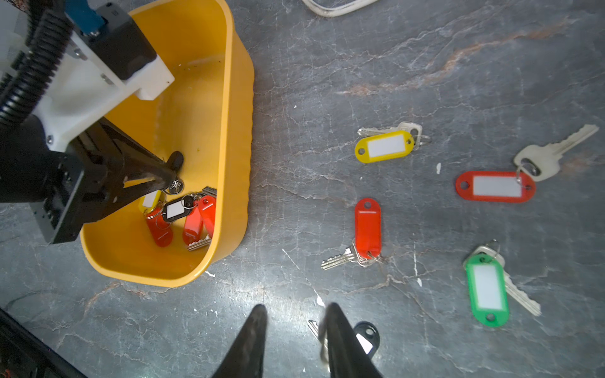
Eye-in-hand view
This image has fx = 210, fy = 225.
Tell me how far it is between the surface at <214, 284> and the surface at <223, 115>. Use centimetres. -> 16.7 centimetres
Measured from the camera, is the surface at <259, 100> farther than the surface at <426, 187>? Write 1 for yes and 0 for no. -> 1
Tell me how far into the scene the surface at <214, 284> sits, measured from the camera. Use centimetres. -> 23.1 centimetres
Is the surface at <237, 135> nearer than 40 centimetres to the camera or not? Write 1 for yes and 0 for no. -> 1
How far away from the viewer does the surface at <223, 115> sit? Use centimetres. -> 16.9 centimetres
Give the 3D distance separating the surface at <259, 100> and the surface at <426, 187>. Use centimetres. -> 18.6 centimetres
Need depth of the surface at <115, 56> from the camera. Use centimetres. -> 13.7 centimetres
